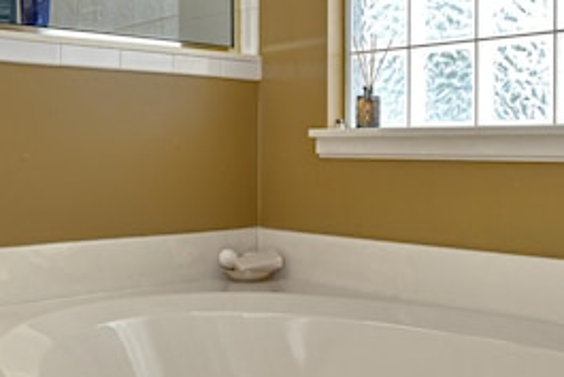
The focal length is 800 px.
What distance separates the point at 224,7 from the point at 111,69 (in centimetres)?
49

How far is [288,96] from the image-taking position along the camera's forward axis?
233 centimetres

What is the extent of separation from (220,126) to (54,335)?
2.91ft

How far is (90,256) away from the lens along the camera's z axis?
2111mm

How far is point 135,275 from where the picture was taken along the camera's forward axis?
219 cm

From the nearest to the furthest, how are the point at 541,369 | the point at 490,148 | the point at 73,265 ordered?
the point at 541,369 → the point at 490,148 → the point at 73,265

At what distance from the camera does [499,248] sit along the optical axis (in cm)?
179

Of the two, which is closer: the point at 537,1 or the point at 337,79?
the point at 537,1

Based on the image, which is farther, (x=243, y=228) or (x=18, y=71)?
(x=243, y=228)

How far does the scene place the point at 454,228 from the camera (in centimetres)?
188

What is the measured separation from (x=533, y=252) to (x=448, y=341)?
31 centimetres

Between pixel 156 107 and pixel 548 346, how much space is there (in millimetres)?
1253

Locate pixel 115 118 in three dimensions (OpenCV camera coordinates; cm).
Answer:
(-43, -19, 216)

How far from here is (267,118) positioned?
7.95 feet

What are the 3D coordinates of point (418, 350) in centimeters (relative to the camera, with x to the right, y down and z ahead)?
(28, 33, 162)

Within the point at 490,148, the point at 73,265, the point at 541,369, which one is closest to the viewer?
the point at 541,369

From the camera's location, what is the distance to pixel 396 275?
2.01 m

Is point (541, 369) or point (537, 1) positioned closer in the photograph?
point (541, 369)

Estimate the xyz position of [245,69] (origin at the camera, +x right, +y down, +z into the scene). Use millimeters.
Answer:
(-104, -357, 2406)

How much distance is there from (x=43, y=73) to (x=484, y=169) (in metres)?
1.10

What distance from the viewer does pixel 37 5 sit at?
2152 millimetres

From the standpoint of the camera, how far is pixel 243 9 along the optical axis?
2456 millimetres

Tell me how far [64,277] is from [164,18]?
2.61ft
